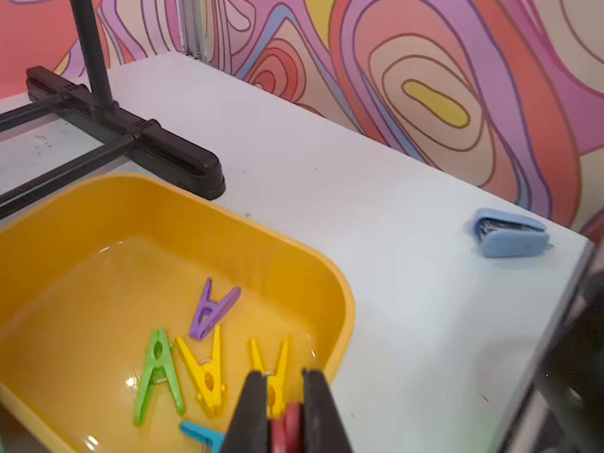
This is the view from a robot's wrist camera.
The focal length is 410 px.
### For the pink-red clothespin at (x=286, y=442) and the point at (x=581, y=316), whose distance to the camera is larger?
the point at (x=581, y=316)

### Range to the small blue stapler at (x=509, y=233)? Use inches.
14.3 inches

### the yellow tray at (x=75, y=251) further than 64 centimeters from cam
no

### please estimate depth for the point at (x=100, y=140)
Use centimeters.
48.7 centimeters

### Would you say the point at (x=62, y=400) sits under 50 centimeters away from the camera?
yes

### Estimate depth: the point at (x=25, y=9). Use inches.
22.3 inches

